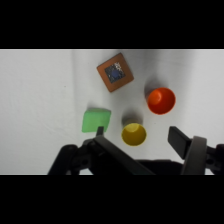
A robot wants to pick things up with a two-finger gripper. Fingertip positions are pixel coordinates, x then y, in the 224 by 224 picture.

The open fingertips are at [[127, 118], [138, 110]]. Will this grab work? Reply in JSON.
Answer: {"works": false, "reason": "finger_hits_object"}

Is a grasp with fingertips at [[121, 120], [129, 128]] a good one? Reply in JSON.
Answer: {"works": true}

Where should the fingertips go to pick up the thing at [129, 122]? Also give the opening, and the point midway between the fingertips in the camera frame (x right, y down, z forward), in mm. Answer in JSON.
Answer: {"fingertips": [[129, 117], [148, 133]], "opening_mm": 88, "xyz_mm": [90, 41, 412]}

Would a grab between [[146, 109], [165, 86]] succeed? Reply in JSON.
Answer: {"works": true}

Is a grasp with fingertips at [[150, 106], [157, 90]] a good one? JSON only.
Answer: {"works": false, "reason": "too_narrow"}

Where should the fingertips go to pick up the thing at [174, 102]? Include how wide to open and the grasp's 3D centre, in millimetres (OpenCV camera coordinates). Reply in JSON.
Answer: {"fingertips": [[146, 108], [166, 86]], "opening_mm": 90, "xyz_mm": [138, -48, 380]}

